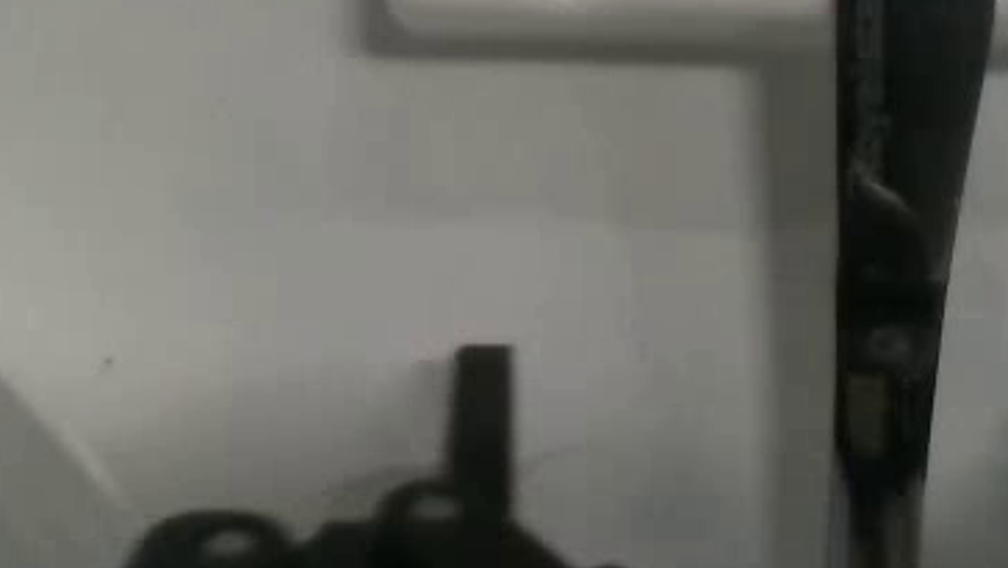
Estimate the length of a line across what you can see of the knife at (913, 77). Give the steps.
Real size ≈ 1.6 cm
Opposite edges: (839, 74), (985, 80)
Size in the image = √((985 − 839)² + (80 − 74)²) = 146 px
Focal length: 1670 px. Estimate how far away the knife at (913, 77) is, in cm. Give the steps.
Depth = focal length × real size ÷ size in the image = 1670 × 1.6 ÷ 146 = 18.3 cm
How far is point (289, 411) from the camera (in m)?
0.200
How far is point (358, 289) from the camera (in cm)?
20.0
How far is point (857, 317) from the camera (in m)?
0.187
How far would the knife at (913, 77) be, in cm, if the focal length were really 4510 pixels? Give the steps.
Depth = focal length × real size ÷ size in the image = 4510 × 1.6 ÷ 146 = 49.4 cm
